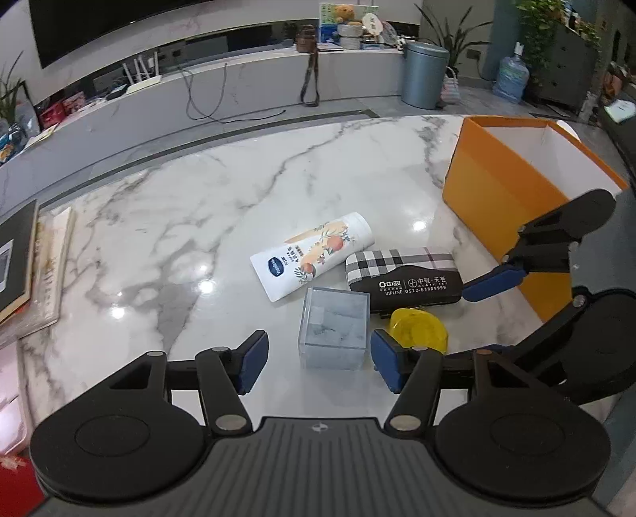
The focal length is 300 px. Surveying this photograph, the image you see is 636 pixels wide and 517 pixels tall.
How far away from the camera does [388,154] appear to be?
0.42 meters

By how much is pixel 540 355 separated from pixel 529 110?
2.81 metres

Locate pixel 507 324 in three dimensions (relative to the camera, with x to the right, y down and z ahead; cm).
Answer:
(18.4, 5.8, 24.4)

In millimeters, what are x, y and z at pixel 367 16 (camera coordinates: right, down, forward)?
(294, -1528, 1334)

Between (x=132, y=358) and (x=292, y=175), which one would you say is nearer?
(x=132, y=358)

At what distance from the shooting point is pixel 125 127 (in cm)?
120.0

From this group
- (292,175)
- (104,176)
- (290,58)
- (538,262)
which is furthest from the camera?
(290,58)

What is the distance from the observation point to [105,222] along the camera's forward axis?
1.108 ft

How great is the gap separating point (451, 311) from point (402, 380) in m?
0.18

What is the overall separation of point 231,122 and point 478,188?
1444 millimetres

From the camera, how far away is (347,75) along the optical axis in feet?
4.79

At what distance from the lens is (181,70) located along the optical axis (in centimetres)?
121.3

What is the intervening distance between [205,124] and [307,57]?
66.0 centimetres

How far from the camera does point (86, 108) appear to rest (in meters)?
1.09

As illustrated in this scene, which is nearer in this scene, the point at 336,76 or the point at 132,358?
the point at 132,358

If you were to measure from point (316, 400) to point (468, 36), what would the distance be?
2549 millimetres

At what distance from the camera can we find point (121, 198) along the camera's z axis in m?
0.37

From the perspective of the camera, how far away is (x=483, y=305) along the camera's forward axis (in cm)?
25.9

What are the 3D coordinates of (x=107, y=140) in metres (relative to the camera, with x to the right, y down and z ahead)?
(-1.140, -0.669, 1.197)

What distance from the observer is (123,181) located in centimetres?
39.9

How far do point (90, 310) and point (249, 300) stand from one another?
18.9cm

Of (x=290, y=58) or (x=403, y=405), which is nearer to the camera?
(x=403, y=405)

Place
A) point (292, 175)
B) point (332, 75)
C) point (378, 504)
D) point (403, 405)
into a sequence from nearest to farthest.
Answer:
point (378, 504) < point (403, 405) < point (292, 175) < point (332, 75)
